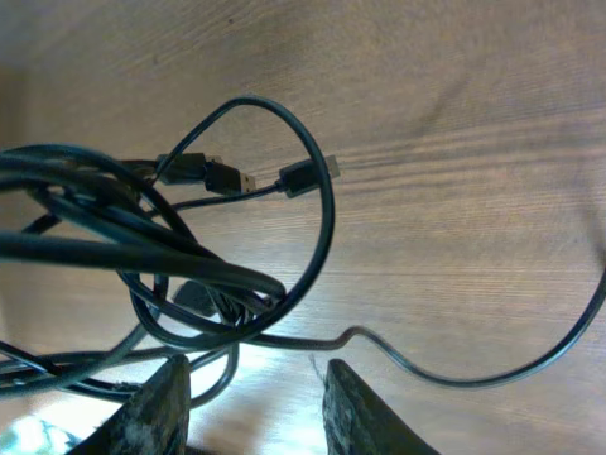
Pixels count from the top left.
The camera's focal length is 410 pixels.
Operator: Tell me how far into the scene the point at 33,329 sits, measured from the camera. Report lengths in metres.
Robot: The camera is 0.752 m from the point at 33,329.
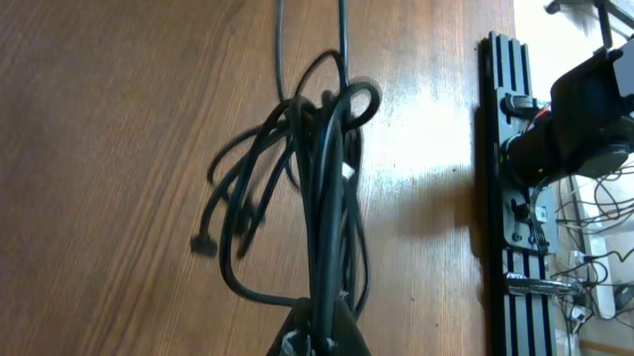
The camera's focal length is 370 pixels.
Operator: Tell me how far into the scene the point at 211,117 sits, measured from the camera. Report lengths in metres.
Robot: The camera is 0.372 m from the point at 211,117.
